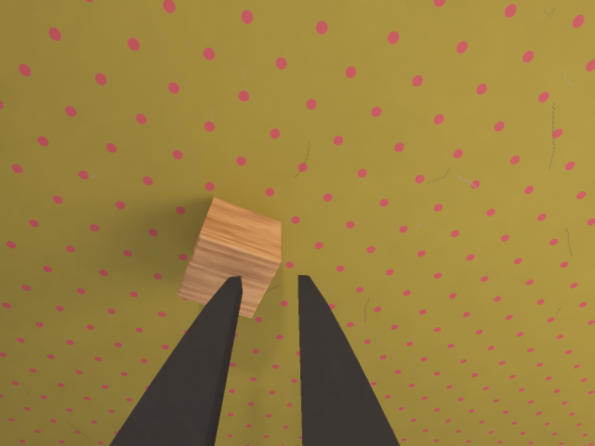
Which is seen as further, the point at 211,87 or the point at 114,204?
the point at 114,204

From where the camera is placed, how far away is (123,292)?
0.207 metres

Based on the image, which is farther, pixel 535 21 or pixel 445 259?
pixel 445 259

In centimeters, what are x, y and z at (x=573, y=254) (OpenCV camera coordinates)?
(16.7, 1.9, 20.6)

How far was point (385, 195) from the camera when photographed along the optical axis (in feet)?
0.594

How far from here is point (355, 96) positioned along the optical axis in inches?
6.11

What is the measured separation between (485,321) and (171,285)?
0.208m

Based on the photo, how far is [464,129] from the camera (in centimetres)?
16.5

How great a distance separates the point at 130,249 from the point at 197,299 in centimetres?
5.9

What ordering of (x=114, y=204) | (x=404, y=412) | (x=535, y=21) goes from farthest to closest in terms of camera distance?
(x=404, y=412), (x=114, y=204), (x=535, y=21)

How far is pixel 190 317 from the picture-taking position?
0.219 metres

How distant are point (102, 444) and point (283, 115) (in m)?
0.313

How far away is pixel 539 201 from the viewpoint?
18.7 cm

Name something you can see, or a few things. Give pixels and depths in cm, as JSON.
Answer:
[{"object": "cube", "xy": [233, 254], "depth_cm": 15.0}]

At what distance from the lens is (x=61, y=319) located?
0.216 meters

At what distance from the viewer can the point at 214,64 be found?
146 mm

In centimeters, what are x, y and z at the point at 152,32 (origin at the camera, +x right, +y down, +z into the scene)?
(-5.9, -7.8, 13.9)

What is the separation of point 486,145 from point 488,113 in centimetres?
1.6
